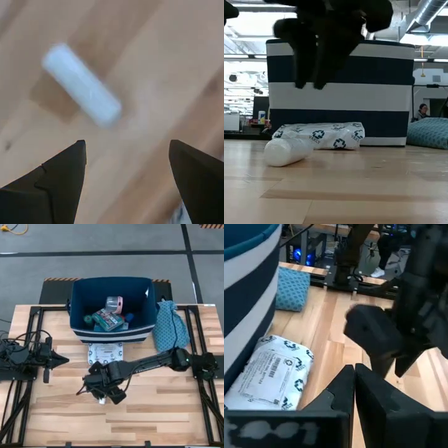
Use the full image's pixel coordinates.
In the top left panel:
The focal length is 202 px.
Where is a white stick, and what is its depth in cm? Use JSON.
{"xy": [83, 93], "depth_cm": 16.9}
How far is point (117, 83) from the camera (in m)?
0.19
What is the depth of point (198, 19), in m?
0.19
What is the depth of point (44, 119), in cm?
18.6
